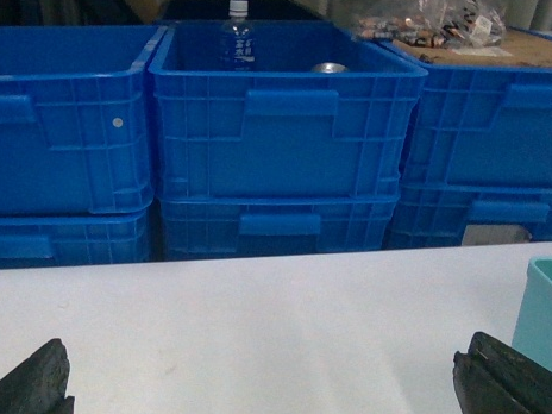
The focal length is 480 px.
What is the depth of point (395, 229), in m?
0.692
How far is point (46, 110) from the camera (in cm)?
49.0
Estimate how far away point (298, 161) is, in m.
0.583
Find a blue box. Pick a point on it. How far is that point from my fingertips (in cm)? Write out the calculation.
Where the fingertips would meet: pixel (267, 345), depth ≈ 10.0 cm
Blue box: pixel (282, 130), depth ≈ 56.0 cm
Forward = object depth - fingertip depth = 56.0 - 10.0 = 46.0 cm
Right of the fingertips ≈ 5.7 cm
Down from the fingertips ≈ -14.6 cm
Distance = √(forward² + right² + down²) = √(46.0² + 5.7² + (-14.6)²) = 48.6 cm
